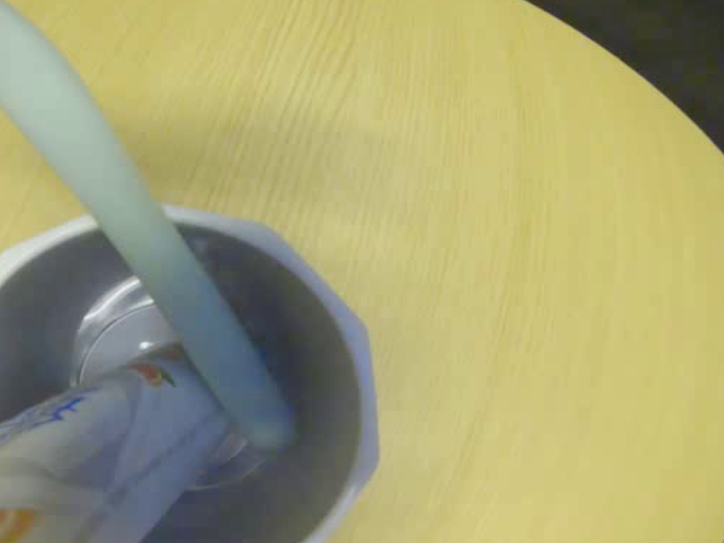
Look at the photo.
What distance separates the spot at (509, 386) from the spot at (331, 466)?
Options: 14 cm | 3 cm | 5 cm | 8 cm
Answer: 14 cm
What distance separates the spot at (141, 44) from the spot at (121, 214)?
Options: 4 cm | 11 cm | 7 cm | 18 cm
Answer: 18 cm
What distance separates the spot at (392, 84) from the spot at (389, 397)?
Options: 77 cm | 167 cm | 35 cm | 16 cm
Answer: 16 cm
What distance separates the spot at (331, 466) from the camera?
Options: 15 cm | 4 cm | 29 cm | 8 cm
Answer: 8 cm
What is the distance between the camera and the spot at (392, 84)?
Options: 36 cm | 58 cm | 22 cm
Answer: 22 cm
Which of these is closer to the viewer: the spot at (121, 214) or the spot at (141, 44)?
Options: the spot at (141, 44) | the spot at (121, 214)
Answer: the spot at (121, 214)
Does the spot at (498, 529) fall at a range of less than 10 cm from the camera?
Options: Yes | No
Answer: No
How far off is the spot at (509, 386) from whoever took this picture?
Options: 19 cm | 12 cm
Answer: 19 cm
